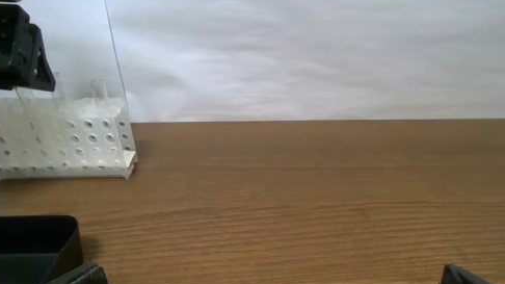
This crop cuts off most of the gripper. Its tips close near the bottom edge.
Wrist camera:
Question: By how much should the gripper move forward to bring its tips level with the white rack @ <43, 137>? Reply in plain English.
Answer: For the fingertips to be even with the white rack @ <43, 137>, the arm must advance 294 millimeters.

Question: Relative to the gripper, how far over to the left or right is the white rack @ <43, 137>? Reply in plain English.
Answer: The TCP must translate sideways to align with the white rack @ <43, 137>, by 307 millimeters left.

